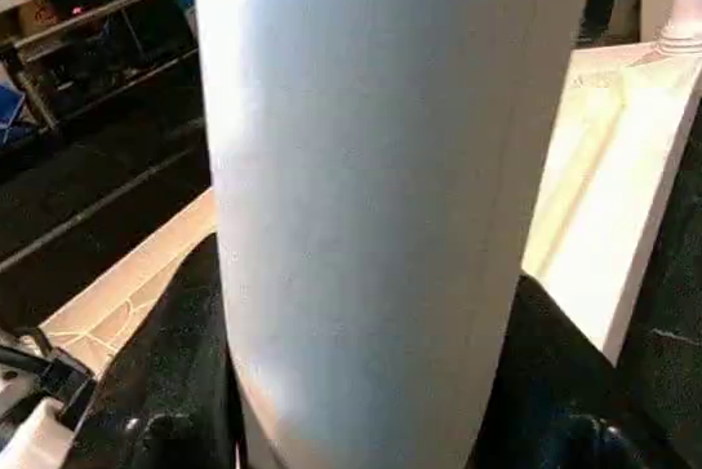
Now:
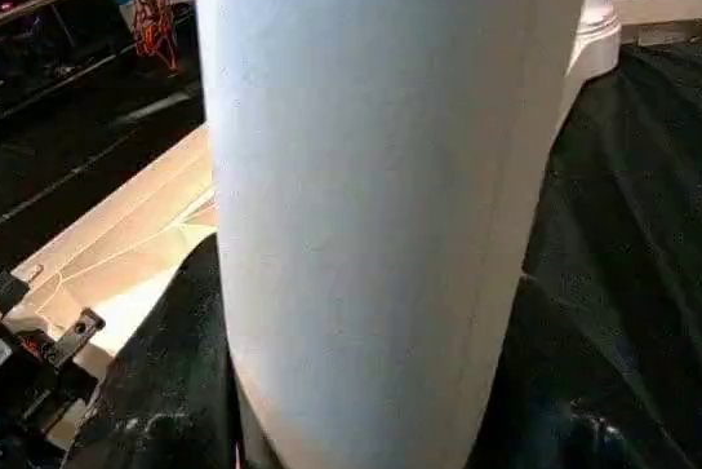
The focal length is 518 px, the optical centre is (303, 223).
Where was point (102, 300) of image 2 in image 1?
hidden
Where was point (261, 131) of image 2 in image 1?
moved
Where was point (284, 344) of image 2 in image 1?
moved
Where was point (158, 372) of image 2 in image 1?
on the gripper
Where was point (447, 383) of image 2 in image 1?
on the gripper
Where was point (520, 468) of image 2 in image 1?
on the gripper
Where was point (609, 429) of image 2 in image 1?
on the gripper
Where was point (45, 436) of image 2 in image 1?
hidden
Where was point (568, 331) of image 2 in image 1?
on the gripper
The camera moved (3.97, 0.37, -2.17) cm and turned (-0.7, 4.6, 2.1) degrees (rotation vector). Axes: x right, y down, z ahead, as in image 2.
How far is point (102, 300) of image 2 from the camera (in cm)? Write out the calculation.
In image 1: hidden, so can't triangulate
Depth ≈ 36.0 cm
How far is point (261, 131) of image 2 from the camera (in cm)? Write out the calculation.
In image 1: it moved, so can't triangulate
Depth ≈ 5.1 cm
